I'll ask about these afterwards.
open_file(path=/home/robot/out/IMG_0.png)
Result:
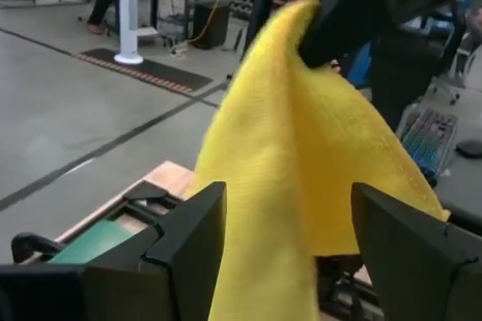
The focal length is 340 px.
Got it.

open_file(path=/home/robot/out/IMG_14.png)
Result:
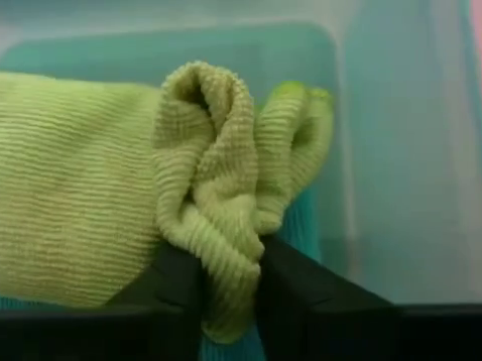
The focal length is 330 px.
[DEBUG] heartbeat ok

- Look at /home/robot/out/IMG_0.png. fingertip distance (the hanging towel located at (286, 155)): 0.5 in.
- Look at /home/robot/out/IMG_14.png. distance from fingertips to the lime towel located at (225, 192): 1.0 in.
